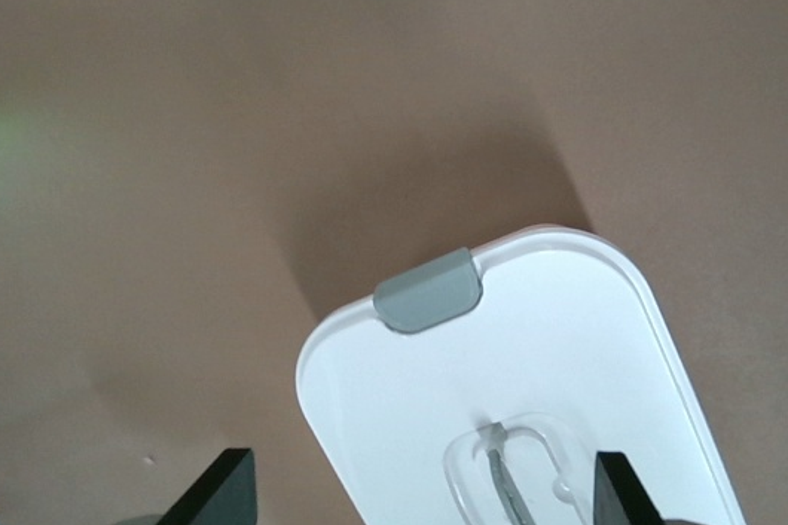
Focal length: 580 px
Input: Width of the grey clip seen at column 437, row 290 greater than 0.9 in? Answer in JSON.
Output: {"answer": true}
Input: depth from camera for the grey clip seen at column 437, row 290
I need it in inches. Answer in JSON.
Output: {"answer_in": 13.1}
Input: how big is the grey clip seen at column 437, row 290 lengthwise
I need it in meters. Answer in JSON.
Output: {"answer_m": 0.063}
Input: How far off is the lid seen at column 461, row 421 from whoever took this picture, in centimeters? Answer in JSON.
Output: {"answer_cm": 36.3}
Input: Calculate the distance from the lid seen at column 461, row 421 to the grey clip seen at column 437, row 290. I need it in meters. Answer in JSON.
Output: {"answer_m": 0.090}
